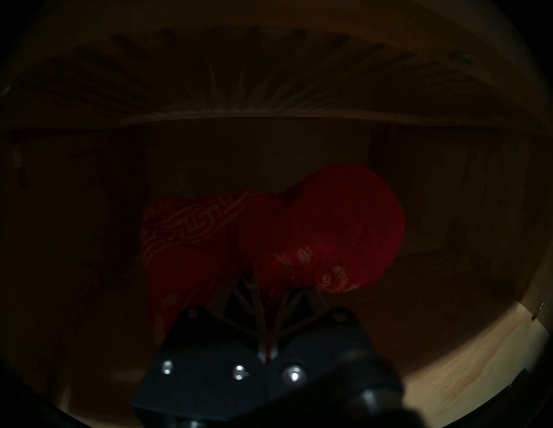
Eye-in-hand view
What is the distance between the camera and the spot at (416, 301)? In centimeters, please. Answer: 15.7 cm.
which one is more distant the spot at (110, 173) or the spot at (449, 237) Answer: The farther one is the spot at (449, 237).
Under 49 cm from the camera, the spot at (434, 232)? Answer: yes
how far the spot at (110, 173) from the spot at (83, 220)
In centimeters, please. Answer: That's roughly 6.4 cm.
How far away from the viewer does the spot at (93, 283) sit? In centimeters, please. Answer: Roughly 15.3 cm.
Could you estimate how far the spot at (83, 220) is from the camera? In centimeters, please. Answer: Its depth is about 14.7 cm.
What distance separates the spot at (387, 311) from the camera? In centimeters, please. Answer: Close to 15.1 cm.
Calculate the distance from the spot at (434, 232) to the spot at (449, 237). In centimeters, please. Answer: About 2.1 cm apart.
